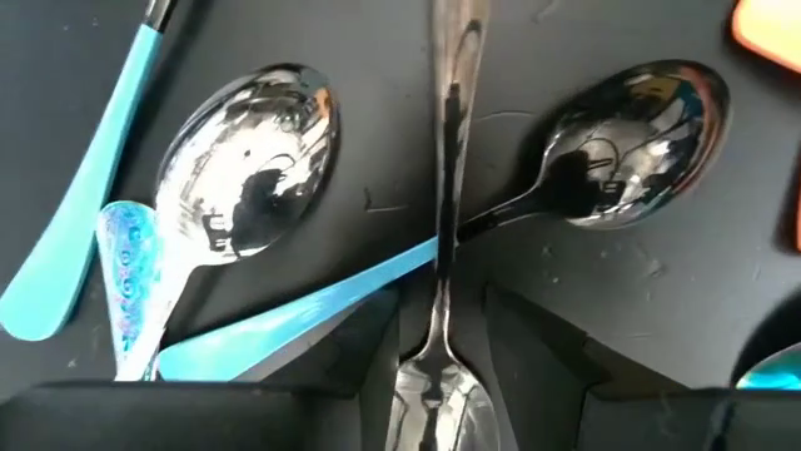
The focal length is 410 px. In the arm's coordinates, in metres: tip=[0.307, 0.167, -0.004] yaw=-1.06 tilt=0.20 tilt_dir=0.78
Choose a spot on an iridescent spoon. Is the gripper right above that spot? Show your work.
Iridescent spoon: at (129, 243)
Spot straight below the gripper: (441, 298)
Offset right in the image ≈ -0.082 m
Offset up in the image ≈ 0.016 m
Image right, in the arm's axes = (cos(yaw), sin(yaw)) = (cos(-1.06), sin(-1.06)) = (0.489, -0.872)
Image up, in the arm's axes = (-sin(yaw), cos(yaw)) = (0.872, 0.489)
Move = offset right · image right + offset up · image up = -0.082 · (0.489, -0.872) + 0.016 · (0.872, 0.489) = (-0.026, 0.079) m
Target = tip + move = (0.307, 0.167) + (-0.026, 0.079) = (0.281, 0.246) m
Distance to move = √((-0.026)² + 0.079²) = 0.083 m
Lined up (within 0.02 m)? 0.083 ≥ 0.02, so no
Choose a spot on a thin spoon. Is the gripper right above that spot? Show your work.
Thin spoon: at (245, 167)
Spot straight below the gripper: (441, 298)
Offset right in the image ≈ -0.049 m
Offset up in the image ≈ 0.035 m
Image right, in the arm's axes = (cos(yaw), sin(yaw)) = (cos(-1.06), sin(-1.06)) = (0.489, -0.872)
Image up, in the arm's axes = (-sin(yaw), cos(yaw)) = (0.872, 0.489)
Move = offset right · image right + offset up · image up = -0.049 · (0.489, -0.872) + 0.035 · (0.872, 0.489) = (0.007, 0.060) m
Target = tip + move = (0.307, 0.167) + (0.007, 0.060) = (0.314, 0.227) m
Distance to move = √(0.007² + 0.060²) = 0.060 m
Lined up (within 0.02 m)? 0.060 ≥ 0.02, so no
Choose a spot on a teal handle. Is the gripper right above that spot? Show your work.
Teal handle: at (38, 301)
Spot straight below the gripper: (441, 298)
Offset right in the image ≈ -0.113 m
Offset up in the image ≈ -0.001 m
Image right, in the arm's axes = (cos(yaw), sin(yaw)) = (cos(-1.06), sin(-1.06)) = (0.489, -0.872)
Image up, in the arm's axes = (-sin(yaw), cos(yaw)) = (0.872, 0.489)
Move = offset right · image right + offset up · image up = -0.113 · (0.489, -0.872) + (-0.001) · (0.872, 0.489) = (-0.056, 0.098) m
Target = tip + move = (0.307, 0.167) + (-0.056, 0.098) = (0.251, 0.265) m
Distance to move = √((-0.056)² + 0.098²) = 0.113 m
Lined up (within 0.02 m)? 0.113 ≥ 0.02, so no
